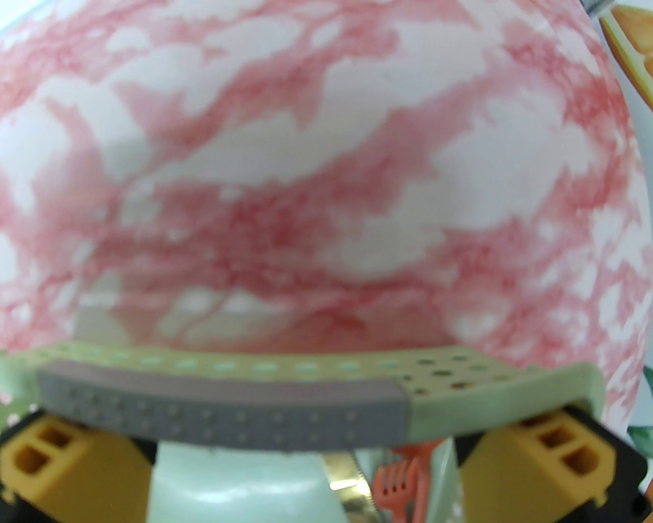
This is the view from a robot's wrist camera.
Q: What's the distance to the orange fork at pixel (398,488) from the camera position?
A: About 5.2 in
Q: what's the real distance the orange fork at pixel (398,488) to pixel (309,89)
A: About 7.7 in
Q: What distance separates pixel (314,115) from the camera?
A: About 5.4 in
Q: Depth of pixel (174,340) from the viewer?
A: About 5.3 in
